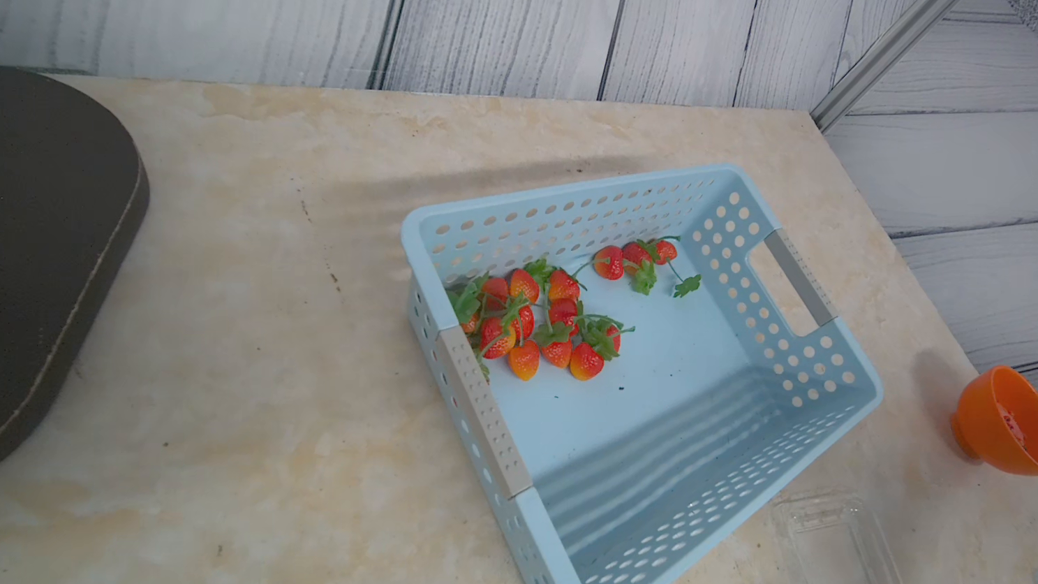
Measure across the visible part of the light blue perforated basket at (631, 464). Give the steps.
Real span ≈ 20.6 cm
Opposite edges: (570, 184), (726, 536)
Apparent span = √((726 - 570)² + (536 - 184)²) = 385 px
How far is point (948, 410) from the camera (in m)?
0.524
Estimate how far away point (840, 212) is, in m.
0.612
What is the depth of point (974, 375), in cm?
58.3
